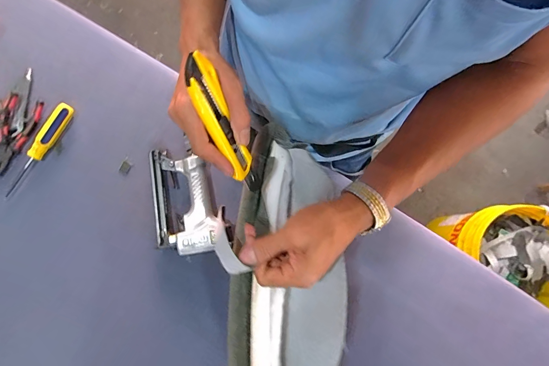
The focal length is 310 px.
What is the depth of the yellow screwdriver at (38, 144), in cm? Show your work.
Edges: (69, 104), (7, 197)
Actual size across the line of sight ≈ 20.5 cm
Size in pixels = √((69 − 7)² + (197 − 104)²) = 112 px
Distance from the camera = focal length × actual size ÷ size in pixels = 310 × 20.5 ÷ 112 = 56.7 cm
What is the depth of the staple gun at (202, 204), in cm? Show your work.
Edges: (181, 158), (189, 255)
Actual size across the line of sight ≈ 17.3 cm
Size in pixels = √((189 − 181)² + (255 − 158)²) = 97 px
Distance from the camera = focal length × actual size ÷ size in pixels = 310 × 17.3 ÷ 97 = 55.3 cm
